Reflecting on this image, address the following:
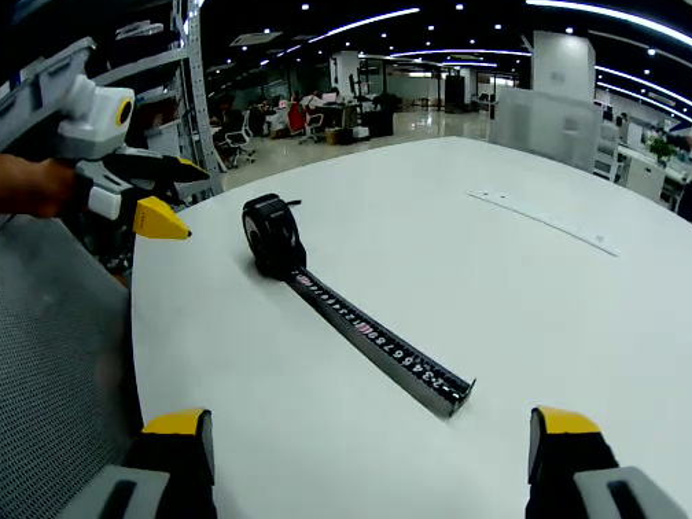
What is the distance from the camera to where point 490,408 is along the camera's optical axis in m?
0.171

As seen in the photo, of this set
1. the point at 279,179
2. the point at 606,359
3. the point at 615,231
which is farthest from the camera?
the point at 279,179

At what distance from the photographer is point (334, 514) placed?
0.123 meters

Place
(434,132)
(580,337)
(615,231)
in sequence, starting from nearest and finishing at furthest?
1. (580,337)
2. (615,231)
3. (434,132)

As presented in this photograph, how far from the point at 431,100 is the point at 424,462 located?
6513mm

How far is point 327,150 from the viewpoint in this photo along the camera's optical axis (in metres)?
4.256

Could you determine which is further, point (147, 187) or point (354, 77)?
point (354, 77)

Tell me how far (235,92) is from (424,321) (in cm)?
670.2

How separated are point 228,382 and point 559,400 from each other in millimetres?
269

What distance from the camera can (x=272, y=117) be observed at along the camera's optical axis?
5.055 metres

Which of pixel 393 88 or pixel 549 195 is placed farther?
pixel 393 88

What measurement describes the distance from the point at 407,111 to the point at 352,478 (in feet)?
20.435

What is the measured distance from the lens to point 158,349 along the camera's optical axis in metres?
0.248

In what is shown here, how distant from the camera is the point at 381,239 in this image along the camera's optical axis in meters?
0.385

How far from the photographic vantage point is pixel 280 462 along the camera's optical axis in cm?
15.5

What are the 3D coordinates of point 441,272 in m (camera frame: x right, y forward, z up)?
(0.106, 0.312, -0.014)

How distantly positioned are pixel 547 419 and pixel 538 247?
13.39 inches

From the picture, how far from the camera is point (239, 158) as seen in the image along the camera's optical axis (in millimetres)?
4295

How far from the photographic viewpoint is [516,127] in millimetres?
987

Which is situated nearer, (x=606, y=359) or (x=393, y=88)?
(x=606, y=359)

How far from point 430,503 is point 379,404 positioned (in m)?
0.082

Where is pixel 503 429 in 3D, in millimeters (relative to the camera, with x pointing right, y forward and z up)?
(107, 155, -117)

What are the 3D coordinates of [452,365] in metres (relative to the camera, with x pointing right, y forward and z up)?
(0.083, 0.208, -0.084)
